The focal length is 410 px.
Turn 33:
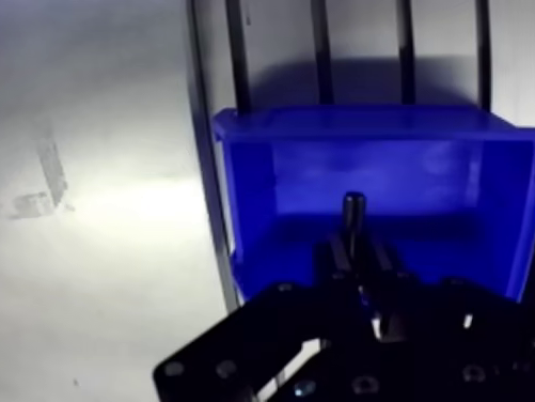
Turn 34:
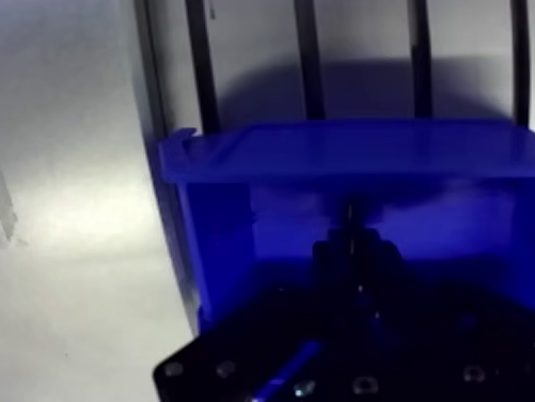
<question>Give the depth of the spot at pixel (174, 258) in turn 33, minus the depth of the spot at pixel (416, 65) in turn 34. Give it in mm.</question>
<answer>115 millimetres.</answer>
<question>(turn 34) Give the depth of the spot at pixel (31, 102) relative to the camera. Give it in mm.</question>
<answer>192 millimetres.</answer>
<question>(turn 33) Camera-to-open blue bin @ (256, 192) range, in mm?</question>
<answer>246 millimetres.</answer>
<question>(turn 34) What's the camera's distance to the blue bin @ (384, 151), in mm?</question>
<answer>127 millimetres.</answer>
